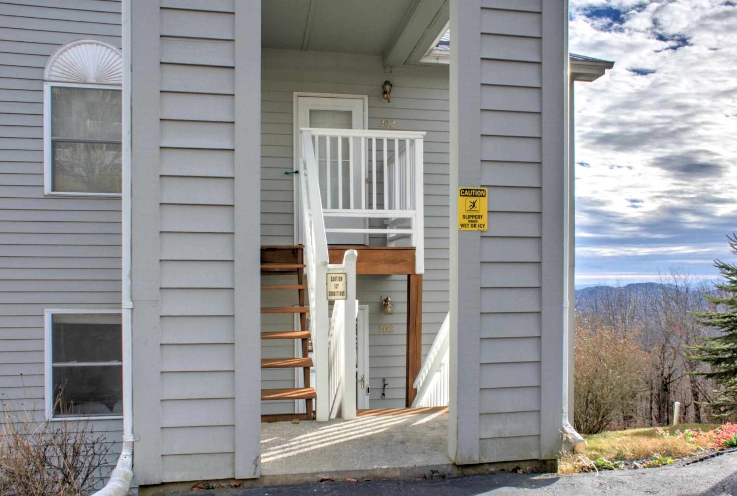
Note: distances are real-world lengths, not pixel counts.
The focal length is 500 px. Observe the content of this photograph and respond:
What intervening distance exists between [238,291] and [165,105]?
3.43ft

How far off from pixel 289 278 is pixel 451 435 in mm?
3638

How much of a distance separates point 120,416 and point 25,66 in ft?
12.6

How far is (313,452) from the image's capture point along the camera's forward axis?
302cm

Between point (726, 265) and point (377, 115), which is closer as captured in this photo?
point (377, 115)

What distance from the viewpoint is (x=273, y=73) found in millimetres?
6113

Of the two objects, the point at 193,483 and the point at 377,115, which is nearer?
the point at 193,483

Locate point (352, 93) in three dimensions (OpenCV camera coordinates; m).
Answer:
(-0.20, -1.94, 6.29)

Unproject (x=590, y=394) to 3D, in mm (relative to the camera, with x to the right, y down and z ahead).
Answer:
(5035, 3326, 11359)

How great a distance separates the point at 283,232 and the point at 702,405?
30.0 ft

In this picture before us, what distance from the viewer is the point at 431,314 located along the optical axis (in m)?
6.57

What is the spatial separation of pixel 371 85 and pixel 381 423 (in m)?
4.30

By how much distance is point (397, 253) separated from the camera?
17.1 feet

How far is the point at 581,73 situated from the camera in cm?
477

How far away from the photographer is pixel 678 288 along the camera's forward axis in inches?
778

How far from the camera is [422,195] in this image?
17.8 feet

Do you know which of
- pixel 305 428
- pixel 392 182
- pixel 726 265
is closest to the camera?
pixel 305 428

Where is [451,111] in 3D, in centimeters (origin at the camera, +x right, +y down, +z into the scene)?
(50, -82, 300)

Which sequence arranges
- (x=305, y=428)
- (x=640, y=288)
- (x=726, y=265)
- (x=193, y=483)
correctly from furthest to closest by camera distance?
(x=640, y=288)
(x=726, y=265)
(x=305, y=428)
(x=193, y=483)

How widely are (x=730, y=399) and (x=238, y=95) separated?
1099cm

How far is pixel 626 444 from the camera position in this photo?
4145mm

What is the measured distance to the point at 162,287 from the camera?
2615 mm

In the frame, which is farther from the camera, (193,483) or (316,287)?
(316,287)
